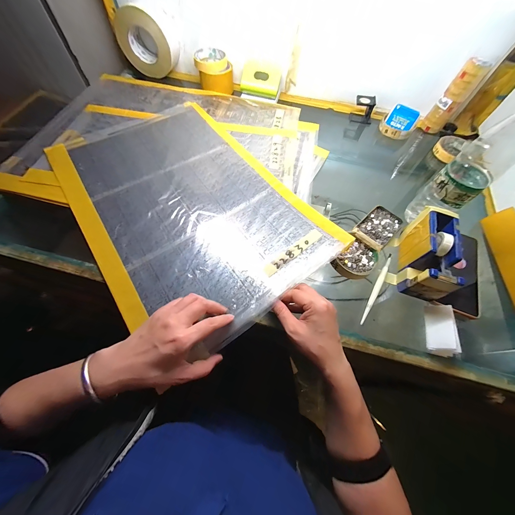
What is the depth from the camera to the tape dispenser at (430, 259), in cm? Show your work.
Edge pixels: (427, 207), (427, 300)
True size across the view ≈ 14.8 cm
Size in pixels = 300 − 207 = 93 px
Focal length ≈ 230 px
Depth = focal length × true size ÷ size in pixels = 230 × 14.8 ÷ 93 = 36.6 cm
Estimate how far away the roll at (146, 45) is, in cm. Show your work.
Edge pixels: (149, 2), (149, 77)
True size across the view ≈ 19.6 cm
Size in pixels = 77 − 2 = 75 px
Depth = focal length × true size ÷ size in pixels = 230 × 19.6 ÷ 75 = 60.1 cm
